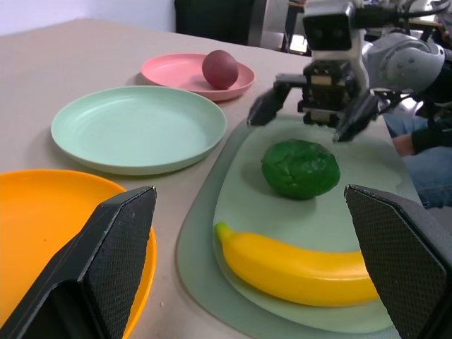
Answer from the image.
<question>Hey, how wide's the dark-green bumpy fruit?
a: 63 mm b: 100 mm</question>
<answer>a</answer>
